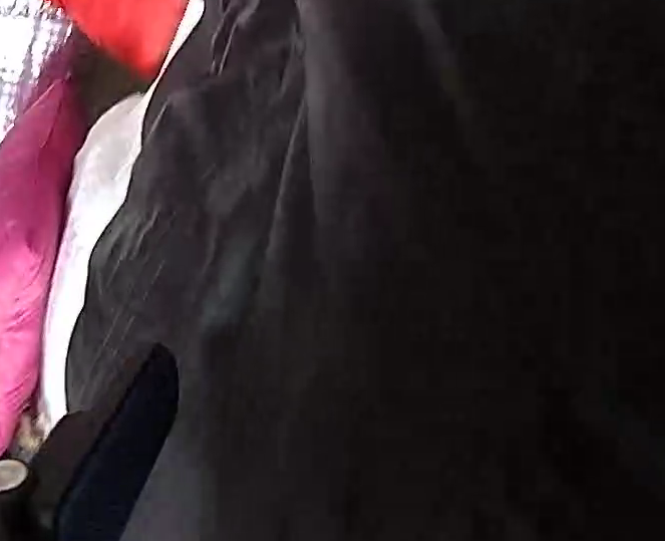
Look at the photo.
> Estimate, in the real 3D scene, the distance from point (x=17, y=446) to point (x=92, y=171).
Approx. 0.412 m
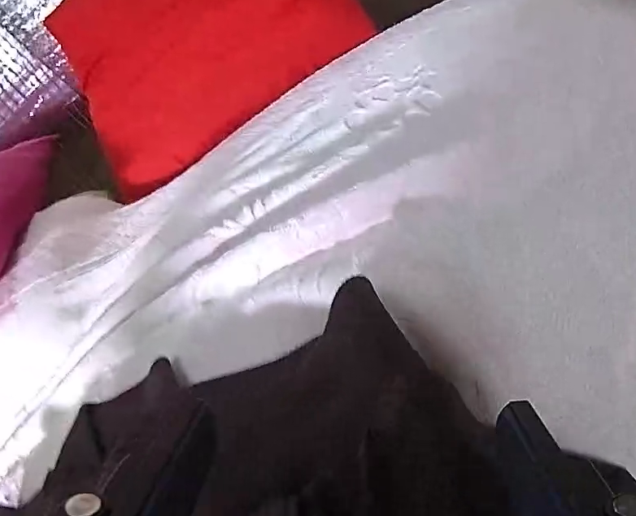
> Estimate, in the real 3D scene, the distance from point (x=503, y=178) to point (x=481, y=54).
Approx. 0.156 m
